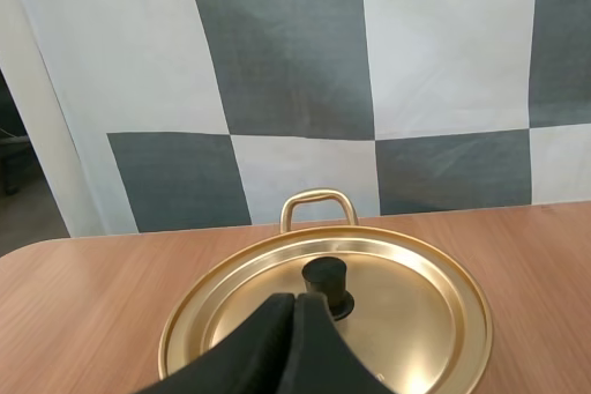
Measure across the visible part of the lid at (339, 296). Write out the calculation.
Physical size ≈ 16.9 cm
Opposite edges: (203, 277), (491, 319)
Size in the image = √((491 - 203)² + (319 - 277)²) = 291 px
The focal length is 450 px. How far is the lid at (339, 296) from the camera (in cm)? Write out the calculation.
Distance = focal length · physical size / size in the image = 450 · 16.9 / 291 = 26.1 cm
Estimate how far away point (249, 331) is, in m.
0.093
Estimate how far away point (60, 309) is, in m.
0.375
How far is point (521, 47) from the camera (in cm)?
42.7
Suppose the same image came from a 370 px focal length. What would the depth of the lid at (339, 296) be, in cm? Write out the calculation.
Distance = focal length · physical size / size in the image = 370 · 16.9 / 291 = 21.5 cm
